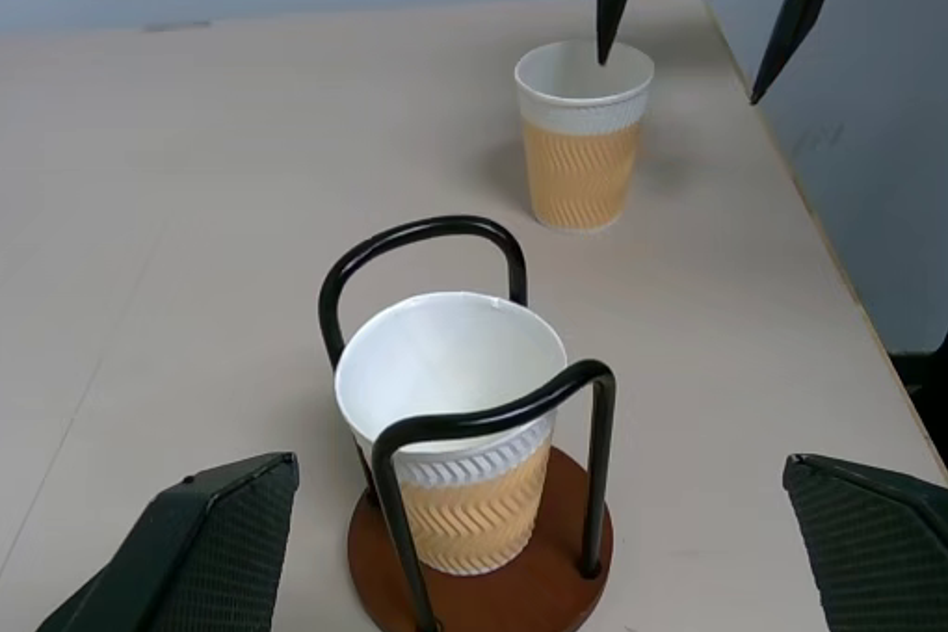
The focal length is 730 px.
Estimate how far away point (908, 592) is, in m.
0.076
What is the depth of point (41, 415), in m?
0.351
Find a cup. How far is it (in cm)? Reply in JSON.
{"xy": [582, 106], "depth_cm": 35.3}
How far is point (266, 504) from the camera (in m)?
0.092
